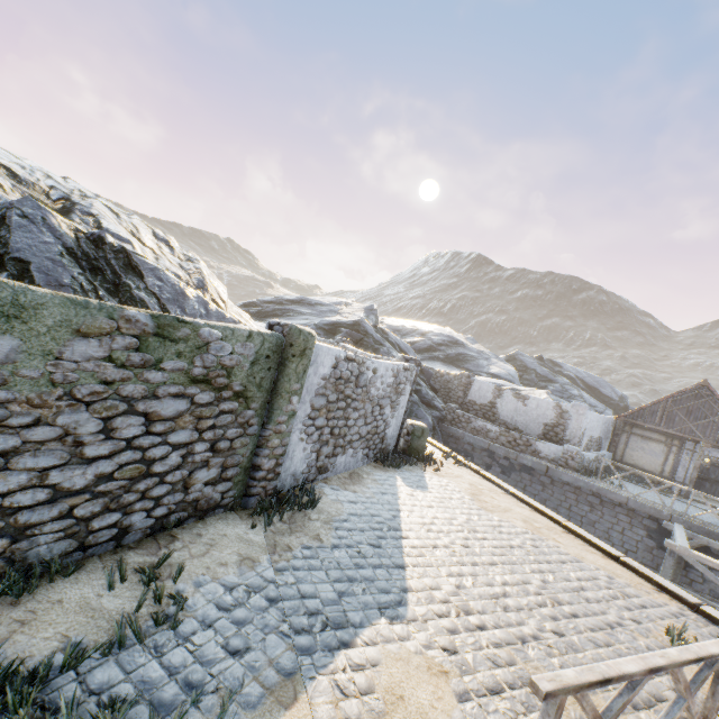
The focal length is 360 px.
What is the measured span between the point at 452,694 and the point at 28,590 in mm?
4355

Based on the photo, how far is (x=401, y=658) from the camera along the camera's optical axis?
3963 mm

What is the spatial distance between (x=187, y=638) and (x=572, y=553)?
7922 mm

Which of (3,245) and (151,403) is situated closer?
(151,403)

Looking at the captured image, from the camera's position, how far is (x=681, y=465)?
18.7m

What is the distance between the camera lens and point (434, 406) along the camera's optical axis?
831 inches

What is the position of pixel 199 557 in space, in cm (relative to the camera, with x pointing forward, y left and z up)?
(467, 208, -258)

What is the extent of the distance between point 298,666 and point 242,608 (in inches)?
35.9

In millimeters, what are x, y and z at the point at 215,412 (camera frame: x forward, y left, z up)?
(5188, 2083, -770)

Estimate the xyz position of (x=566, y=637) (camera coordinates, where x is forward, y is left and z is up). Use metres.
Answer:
(5.07, -2.93, -3.92)

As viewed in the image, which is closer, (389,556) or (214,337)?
(214,337)

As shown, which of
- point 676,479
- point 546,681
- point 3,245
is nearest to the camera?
point 546,681

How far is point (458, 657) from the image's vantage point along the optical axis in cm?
420

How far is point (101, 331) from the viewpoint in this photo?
3.72 meters

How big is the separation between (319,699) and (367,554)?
2.53m

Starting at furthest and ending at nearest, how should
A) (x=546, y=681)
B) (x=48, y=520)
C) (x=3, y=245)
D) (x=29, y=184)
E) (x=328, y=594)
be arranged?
(x=29, y=184) → (x=3, y=245) → (x=328, y=594) → (x=48, y=520) → (x=546, y=681)

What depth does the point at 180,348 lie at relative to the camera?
4.49m

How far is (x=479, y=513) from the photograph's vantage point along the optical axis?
8.73m

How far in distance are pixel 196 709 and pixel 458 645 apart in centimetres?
299

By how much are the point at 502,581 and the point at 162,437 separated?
229 inches

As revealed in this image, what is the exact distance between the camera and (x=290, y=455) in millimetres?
6957

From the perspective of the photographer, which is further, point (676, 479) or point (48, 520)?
point (676, 479)

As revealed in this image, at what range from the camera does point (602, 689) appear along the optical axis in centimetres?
431
